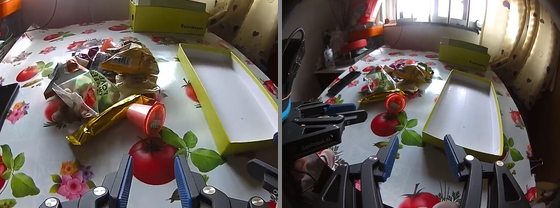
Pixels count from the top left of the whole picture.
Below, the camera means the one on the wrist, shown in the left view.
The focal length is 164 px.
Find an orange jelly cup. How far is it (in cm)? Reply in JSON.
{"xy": [149, 117], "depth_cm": 19.6}
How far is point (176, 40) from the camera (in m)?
0.467
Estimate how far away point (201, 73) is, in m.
0.337
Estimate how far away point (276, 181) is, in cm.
9.5
